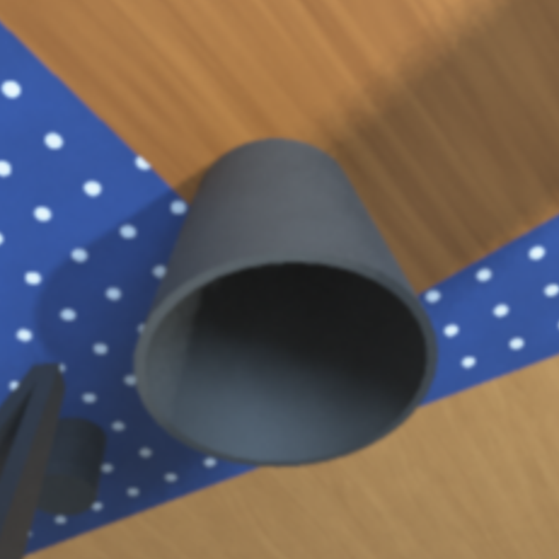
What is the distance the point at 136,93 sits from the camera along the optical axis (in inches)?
9.31

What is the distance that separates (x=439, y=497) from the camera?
182.5 cm

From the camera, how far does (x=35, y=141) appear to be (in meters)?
0.25

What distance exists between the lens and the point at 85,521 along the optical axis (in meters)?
0.39

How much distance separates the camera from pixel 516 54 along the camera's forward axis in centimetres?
23.4

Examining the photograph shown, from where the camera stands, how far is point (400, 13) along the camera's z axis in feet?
0.73

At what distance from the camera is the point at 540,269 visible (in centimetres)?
29.5

